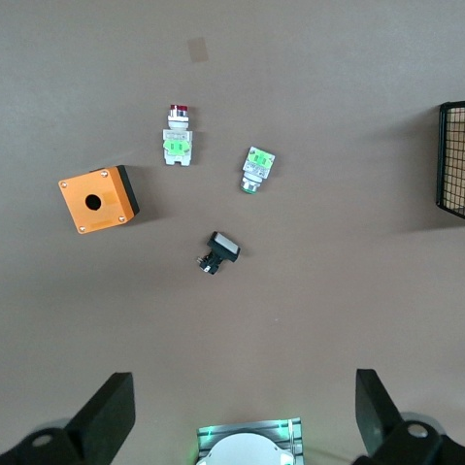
1. Sideways move to line up with the orange box @ column 100, row 199, please. I need it in mm. Answer in a sentence.
The left-right offset of the orange box @ column 100, row 199 with respect to the end effector is 224mm left.
2. How far must I push the gripper forward so the fingertips line up with the orange box @ column 100, row 199? I need it in mm. Answer in a sentence.
The forward offset of the orange box @ column 100, row 199 from the gripper's fingertips along the tool axis is 357mm.
3. In the picture from the camera on the wrist, what's the up/down difference between the orange box @ column 100, row 199 and the gripper's direction line? I need it in mm. Answer in a sentence.
The TCP, moving up or down in the tool frame to center on the orange box @ column 100, row 199, needs to go 83mm up.
